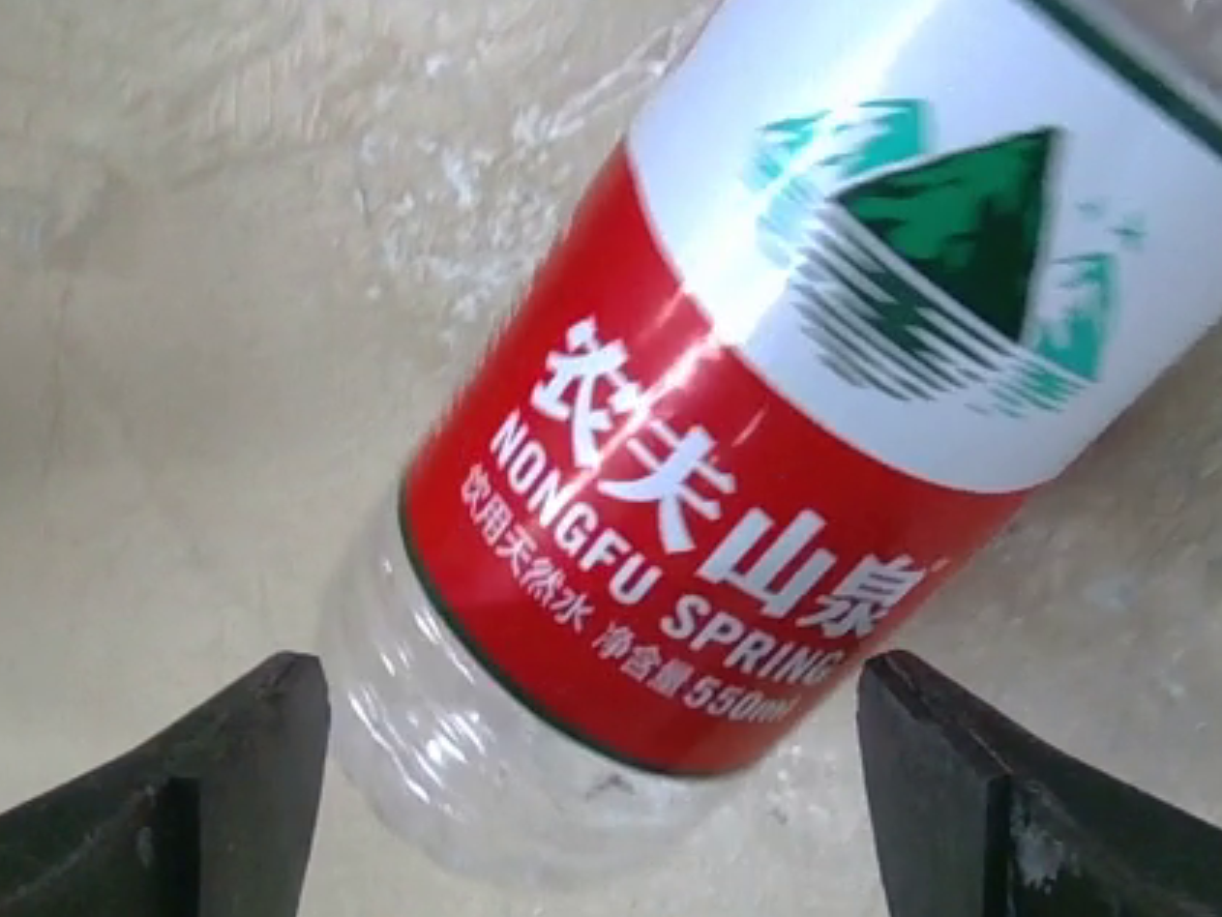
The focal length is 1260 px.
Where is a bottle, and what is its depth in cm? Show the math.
Pixel: (773, 468)
Endpoints: (707, 30), (1094, 434)
Size in the image = √((1094 − 707)² + (434 − 30)²) = 559 px
True size ≈ 5.4 cm
Depth = focal length × true size / size in the image = 1260 × 5.4 / 559 = 12.2 cm
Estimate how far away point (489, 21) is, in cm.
19.8
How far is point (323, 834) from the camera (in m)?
0.27
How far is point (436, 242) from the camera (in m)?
0.21
